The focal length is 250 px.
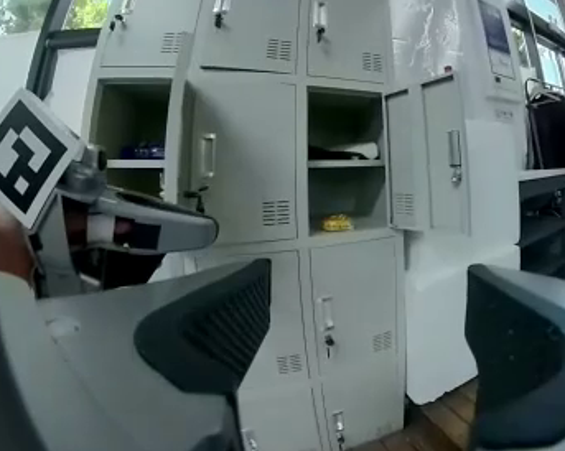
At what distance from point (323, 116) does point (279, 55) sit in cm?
44.3

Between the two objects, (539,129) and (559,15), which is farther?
(559,15)

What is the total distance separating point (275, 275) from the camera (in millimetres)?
695

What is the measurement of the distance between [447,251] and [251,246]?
0.577m

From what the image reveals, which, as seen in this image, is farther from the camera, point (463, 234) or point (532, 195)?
point (532, 195)

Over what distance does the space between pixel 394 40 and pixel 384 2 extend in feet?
0.510

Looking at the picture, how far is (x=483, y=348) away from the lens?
0.226 feet

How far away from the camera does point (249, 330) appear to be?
0.092 meters

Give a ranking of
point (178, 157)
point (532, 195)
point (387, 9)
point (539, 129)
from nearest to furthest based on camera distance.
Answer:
point (178, 157), point (387, 9), point (532, 195), point (539, 129)

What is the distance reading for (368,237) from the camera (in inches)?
27.54

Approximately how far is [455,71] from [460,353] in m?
0.954

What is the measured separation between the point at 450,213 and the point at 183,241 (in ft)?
1.861

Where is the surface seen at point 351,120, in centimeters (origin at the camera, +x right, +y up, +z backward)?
(28.7, 44.9, -99.0)

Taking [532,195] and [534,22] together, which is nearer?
[532,195]

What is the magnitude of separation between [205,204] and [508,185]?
987 millimetres

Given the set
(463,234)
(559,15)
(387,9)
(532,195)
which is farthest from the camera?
(559,15)

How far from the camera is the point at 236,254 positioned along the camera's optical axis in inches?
26.50

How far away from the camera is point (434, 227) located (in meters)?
0.574

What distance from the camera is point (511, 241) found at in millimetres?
707

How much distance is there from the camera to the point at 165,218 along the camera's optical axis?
0.681 ft

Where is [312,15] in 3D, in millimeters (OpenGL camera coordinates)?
(46, 602, -564)

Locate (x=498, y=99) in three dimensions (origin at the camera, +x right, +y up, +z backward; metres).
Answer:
(1.410, 0.770, -1.084)

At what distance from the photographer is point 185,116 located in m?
0.578
